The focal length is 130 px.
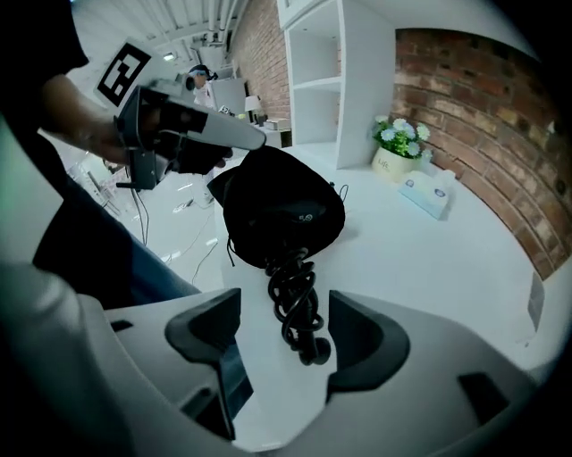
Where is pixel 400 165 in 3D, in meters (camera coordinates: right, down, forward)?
(0.328, -0.166, 0.296)

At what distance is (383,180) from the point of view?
334 mm

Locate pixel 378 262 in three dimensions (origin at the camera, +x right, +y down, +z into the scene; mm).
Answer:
(153, 65, 192)

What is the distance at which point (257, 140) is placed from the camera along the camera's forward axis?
0.12 meters

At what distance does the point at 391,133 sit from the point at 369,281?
37.4 centimetres

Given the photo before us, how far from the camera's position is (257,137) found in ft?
0.40

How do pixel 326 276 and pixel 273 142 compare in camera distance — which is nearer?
pixel 326 276

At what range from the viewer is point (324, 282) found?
0.19 metres

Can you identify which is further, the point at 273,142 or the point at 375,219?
the point at 273,142

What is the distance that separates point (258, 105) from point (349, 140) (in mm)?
1612

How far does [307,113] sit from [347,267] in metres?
0.60

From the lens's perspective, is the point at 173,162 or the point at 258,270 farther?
the point at 258,270

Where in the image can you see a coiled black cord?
(294, 303)

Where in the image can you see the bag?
(281,210)

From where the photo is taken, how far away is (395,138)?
10.47 inches

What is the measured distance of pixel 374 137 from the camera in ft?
1.06

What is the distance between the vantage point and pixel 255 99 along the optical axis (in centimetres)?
125.0

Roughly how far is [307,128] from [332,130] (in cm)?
14.2

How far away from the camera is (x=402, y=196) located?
284 mm
